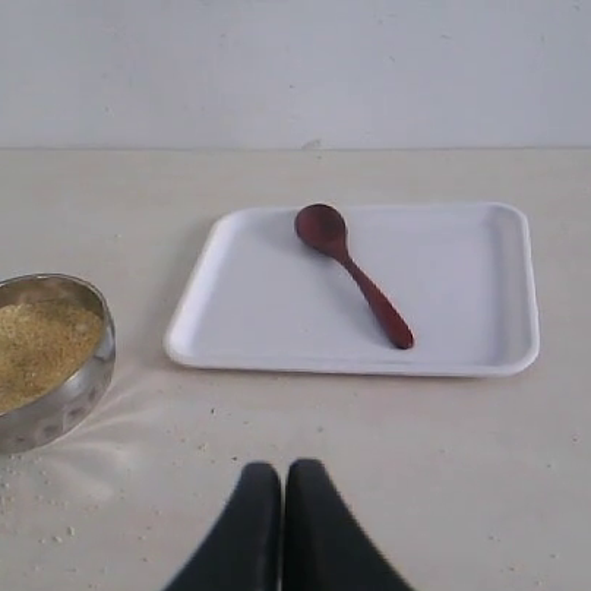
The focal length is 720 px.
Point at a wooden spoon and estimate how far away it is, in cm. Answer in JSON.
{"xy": [321, 227], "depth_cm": 60.6}
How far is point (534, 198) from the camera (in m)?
0.608
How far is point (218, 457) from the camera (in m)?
0.455
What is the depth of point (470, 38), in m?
0.616
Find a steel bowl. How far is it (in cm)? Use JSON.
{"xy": [47, 417], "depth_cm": 43.2}
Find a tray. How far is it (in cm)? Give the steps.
Position in the image: (265, 306)
Edges: (186, 288), (534, 288)
Size in pixels = 534 - 186 = 348 px
Actual size ≈ 26.0 cm
Depth = focal length × actual size / size in pixels = 720 × 26.0 / 348 = 53.8 cm
